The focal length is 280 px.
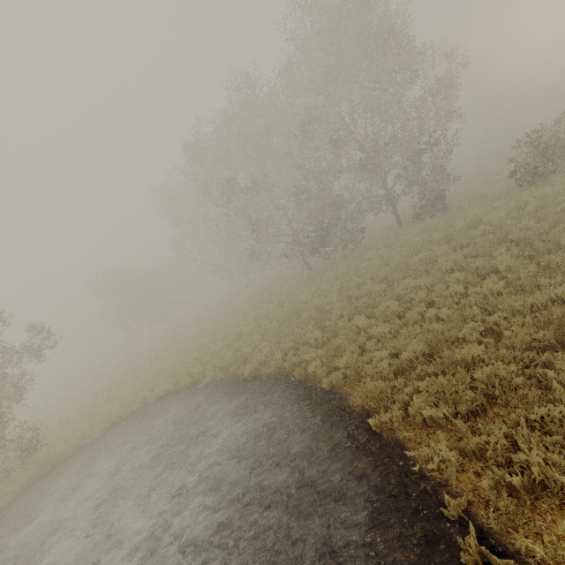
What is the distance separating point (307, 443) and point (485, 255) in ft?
29.3

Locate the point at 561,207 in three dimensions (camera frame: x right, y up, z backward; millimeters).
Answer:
(10810, 2920, -10930)

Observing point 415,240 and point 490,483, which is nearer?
point 490,483

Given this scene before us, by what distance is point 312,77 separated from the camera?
2177 centimetres

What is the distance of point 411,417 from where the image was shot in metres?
5.31

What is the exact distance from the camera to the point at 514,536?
3.29 meters

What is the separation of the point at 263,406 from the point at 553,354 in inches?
283

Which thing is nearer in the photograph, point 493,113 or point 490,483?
point 490,483

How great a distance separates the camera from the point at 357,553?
3.96 meters

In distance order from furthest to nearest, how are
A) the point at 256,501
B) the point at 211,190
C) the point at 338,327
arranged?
the point at 211,190
the point at 338,327
the point at 256,501

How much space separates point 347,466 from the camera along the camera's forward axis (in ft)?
17.5

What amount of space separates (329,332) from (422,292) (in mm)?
3449

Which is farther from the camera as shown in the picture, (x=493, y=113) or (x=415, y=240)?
(x=493, y=113)

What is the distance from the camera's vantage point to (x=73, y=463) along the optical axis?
12484 millimetres

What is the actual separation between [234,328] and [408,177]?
1630 cm

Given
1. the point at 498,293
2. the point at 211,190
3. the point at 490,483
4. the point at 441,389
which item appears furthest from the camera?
the point at 211,190

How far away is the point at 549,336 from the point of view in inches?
207

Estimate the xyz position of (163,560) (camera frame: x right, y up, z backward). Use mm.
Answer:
(-2320, -5425, -5520)

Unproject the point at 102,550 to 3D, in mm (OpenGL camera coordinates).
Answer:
(-4203, -6269, -6609)

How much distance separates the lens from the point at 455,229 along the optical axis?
14.8 m
